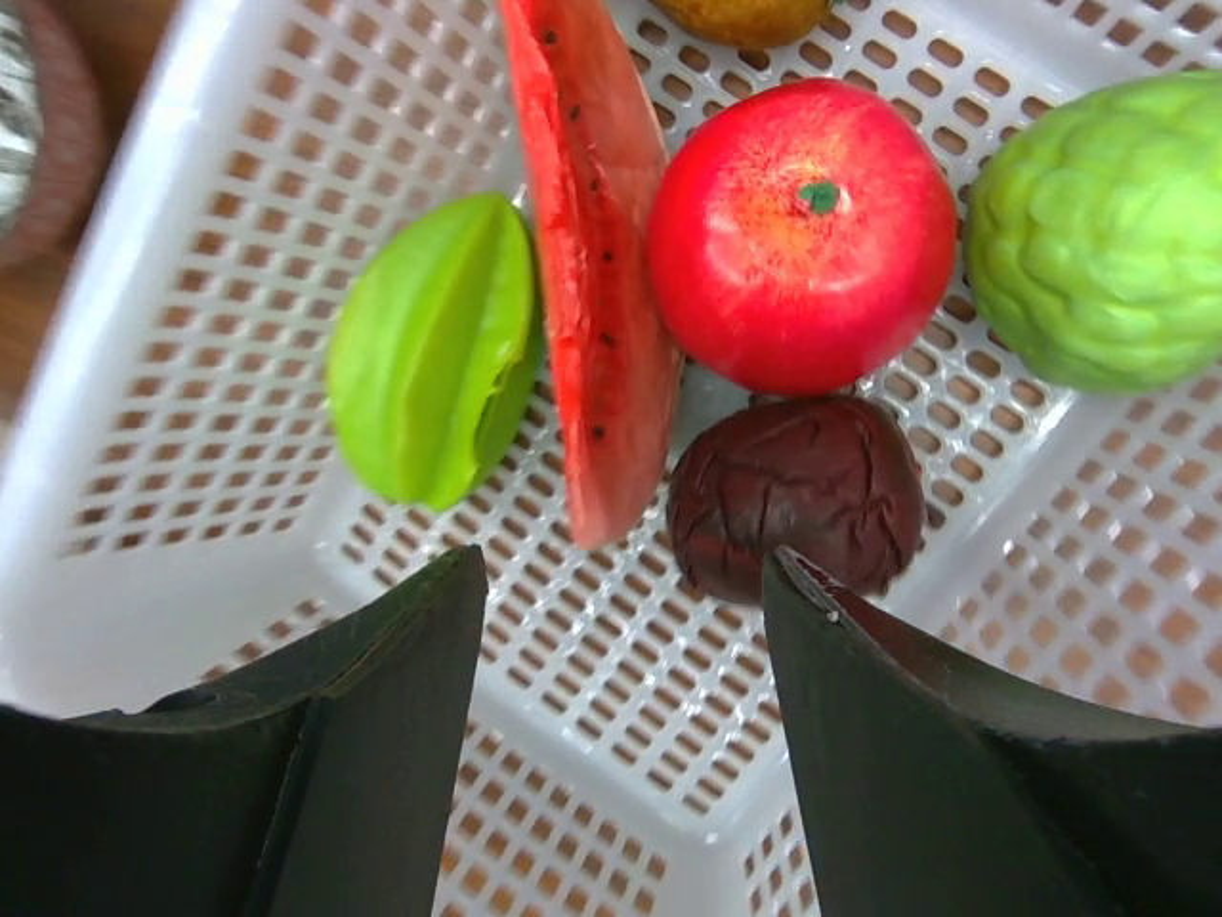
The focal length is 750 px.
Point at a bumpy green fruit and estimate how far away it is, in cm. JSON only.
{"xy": [1108, 230], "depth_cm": 15.2}
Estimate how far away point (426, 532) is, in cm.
27.4
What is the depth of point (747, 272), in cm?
16.9
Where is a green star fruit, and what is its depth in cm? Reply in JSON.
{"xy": [430, 352], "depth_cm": 20.6}
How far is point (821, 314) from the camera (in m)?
0.17
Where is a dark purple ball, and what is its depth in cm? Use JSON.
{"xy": [793, 491], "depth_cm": 18.5}
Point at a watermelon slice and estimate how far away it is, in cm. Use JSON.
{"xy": [592, 268], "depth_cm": 18.7}
